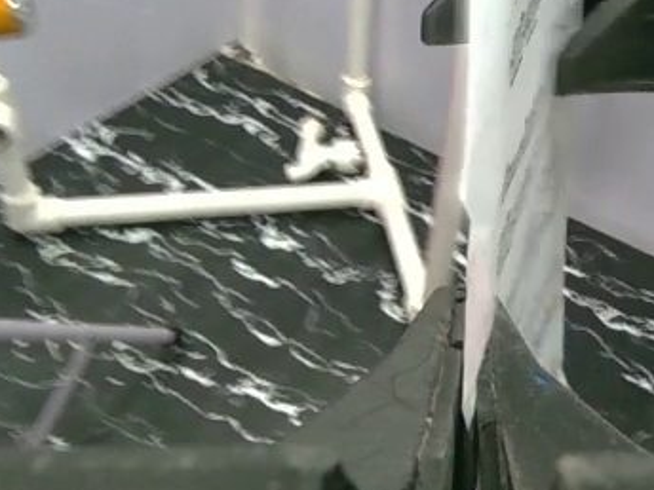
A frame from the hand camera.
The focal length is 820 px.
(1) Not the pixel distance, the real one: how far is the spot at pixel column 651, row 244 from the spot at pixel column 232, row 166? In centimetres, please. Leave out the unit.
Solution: 49.1
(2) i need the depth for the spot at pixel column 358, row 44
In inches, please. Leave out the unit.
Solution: 39.3
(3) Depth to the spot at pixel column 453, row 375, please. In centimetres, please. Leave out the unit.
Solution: 10.7
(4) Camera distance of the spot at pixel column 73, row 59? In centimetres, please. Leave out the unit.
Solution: 95.2
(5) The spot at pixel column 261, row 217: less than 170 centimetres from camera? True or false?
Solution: True.
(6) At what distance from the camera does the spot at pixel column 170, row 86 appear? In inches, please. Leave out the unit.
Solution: 42.3
